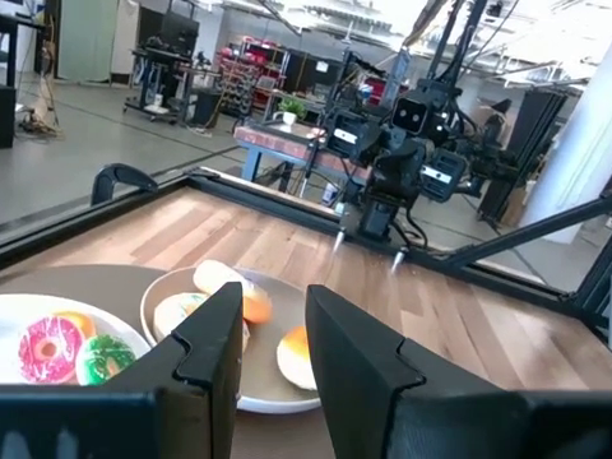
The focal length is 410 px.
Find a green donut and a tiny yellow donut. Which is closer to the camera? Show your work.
Green donut: pixel (105, 357), depth ~ 27.6 cm
Tiny yellow donut: pixel (82, 320), depth ~ 30.9 cm
Comparison: 27.6 < 30.9
Answer: green donut
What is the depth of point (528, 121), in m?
4.732
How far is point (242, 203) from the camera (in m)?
0.820
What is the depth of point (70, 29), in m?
5.655
